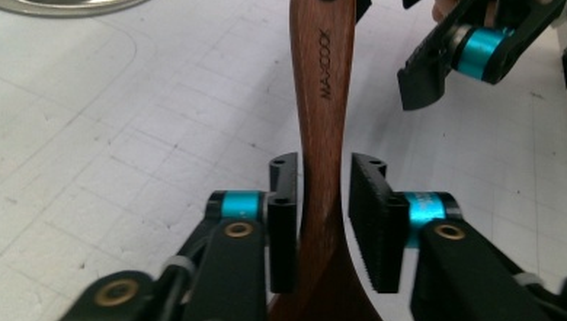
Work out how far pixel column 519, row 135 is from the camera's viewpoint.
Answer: Pixel column 519, row 135 lies at roughly 0.198m from the camera.
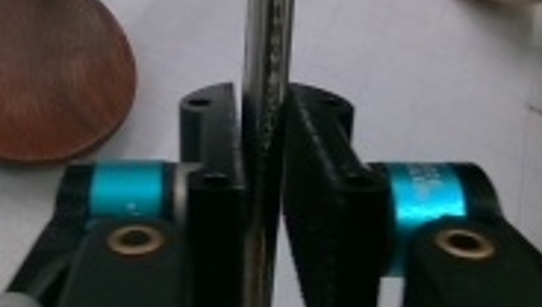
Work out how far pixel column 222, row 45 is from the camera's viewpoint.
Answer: Pixel column 222, row 45 lies at roughly 0.265m from the camera.
